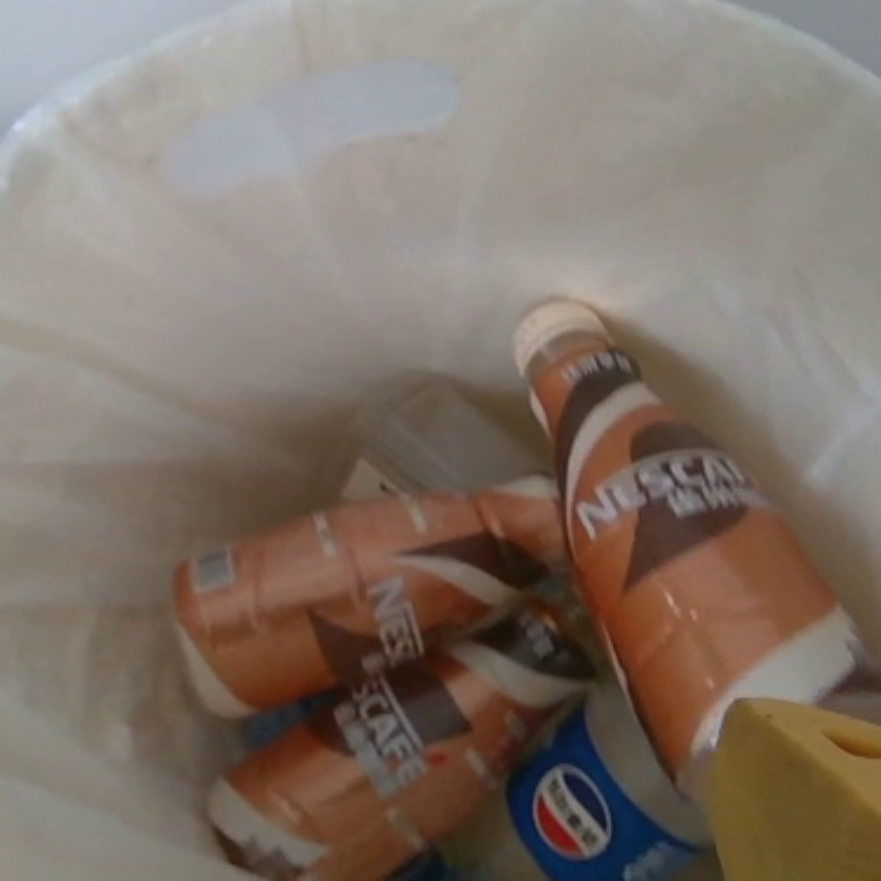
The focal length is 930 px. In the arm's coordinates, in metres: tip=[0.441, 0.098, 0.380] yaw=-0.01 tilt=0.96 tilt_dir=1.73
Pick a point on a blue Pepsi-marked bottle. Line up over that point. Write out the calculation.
Blue Pepsi-marked bottle: at (581, 814)
Where the gripper would land: (495, 836)
Gap right in the image ≈ 0.029 m
Gap up in the image ≈ 0.006 m
Image right, in the arm's axes = (cos(yaw), sin(yaw)) = (cos(-0.01), sin(-0.01)) = (1.000, -0.010)
Image up, in the arm's axes = (-sin(yaw), cos(yaw)) = (0.010, 1.000)
Move = gap right × image right + gap up × image up = 0.029 × (1.000, -0.010) + 0.006 × (0.010, 1.000) = (0.029, 0.006) m
New position = tip + move = (0.441, 0.098) + (0.029, 0.006) = (0.470, 0.104) m
Length of the move = √(0.029² + 0.006²) = 0.030 m
Lined up before moving (within 0.02 m)? 0.030 ≥ 0.02, so no
